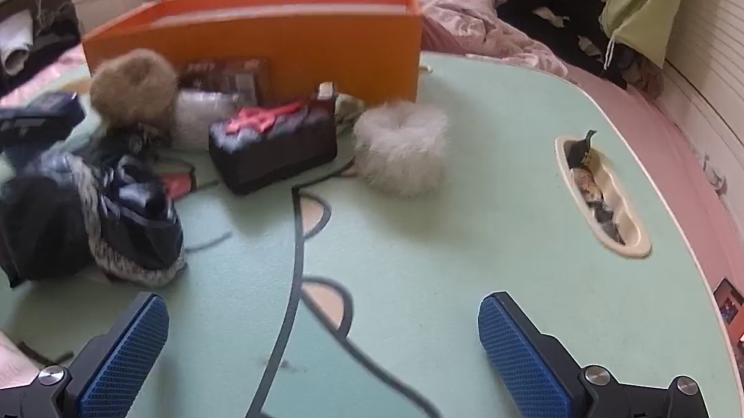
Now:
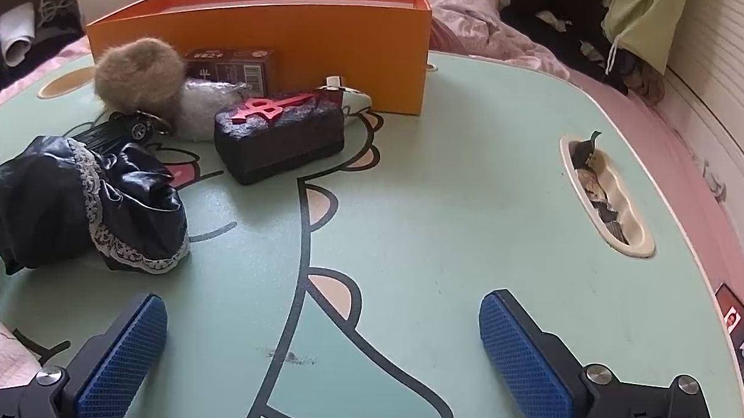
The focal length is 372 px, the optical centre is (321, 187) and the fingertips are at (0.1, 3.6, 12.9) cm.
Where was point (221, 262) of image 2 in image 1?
[217, 272]
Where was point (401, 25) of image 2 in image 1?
[391, 31]
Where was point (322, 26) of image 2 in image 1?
[312, 39]
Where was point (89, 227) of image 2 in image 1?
[88, 241]
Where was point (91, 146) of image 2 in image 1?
[89, 160]
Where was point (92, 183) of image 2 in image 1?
[90, 199]
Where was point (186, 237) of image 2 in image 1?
[183, 248]
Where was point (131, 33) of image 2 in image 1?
[125, 46]
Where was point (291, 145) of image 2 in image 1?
[284, 155]
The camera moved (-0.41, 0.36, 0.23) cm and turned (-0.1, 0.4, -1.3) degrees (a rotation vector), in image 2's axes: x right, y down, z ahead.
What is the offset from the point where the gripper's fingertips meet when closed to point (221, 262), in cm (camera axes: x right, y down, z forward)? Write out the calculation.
In image 1: (217, 272)
Lens distortion: small
With the camera's turn undone = (217, 272) rotated by (0.1, -0.4, 1.3) degrees = (212, 269)
Disparity in x = 212 - 221 = -9 px, too small to triangulate
Depth by eye: about 13.4 cm
Right of the camera = (x - centre x) * depth / focal length = (221 - 321) * 13.4 / 372 = -3.6 cm
Down from the camera = (y - centre y) * depth / focal length = (262 - 187) * 13.4 / 372 = 2.7 cm
Offset = (right, down, depth) - fingertips = (-3.6, 2.7, 13.4) - (0.1, 3.6, 12.9) = (-3.7, -0.9, 0.5) cm
Is that point where the fingertips would close? maybe
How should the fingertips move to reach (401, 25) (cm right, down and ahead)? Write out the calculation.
In image 1: (391, 31)
Lens distortion: too large to triangulate
Depth by eye: about 18.9 cm
Right of the camera: about 4.4 cm
Down from the camera: about -9.0 cm
Offset = (right, down, depth) - fingertips = (4.4, -9.0, 18.9) - (0.1, 3.6, 12.9) = (4.3, -12.6, 6.0) cm
Is that point where the fingertips would close? no
